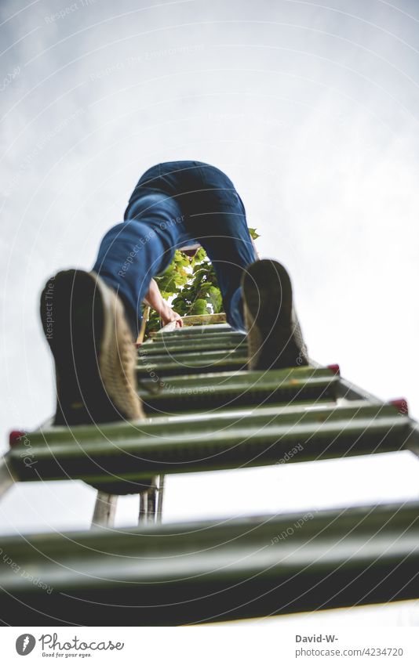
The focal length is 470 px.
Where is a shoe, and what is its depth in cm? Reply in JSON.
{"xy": [89, 350], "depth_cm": 46.9}
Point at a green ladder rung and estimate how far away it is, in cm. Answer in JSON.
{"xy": [208, 442], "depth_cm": 43.5}
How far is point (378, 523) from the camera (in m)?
0.335
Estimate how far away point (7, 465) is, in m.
0.441
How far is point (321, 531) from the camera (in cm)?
33.4
